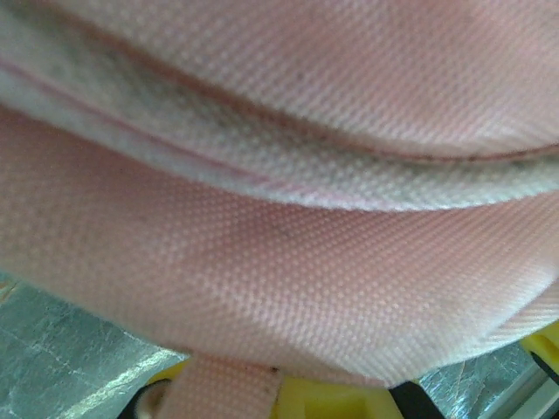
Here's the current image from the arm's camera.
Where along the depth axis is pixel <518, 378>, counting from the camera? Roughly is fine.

about 8 in

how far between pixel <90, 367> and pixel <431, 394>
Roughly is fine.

about 6 in

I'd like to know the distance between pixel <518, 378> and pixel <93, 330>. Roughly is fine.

about 9 in

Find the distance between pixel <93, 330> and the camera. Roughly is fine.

about 5 in

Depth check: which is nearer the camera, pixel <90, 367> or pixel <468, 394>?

pixel <90, 367>

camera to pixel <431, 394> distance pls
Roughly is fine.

about 7 in

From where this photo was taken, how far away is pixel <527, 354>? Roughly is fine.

about 8 in

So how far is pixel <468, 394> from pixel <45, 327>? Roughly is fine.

about 8 in

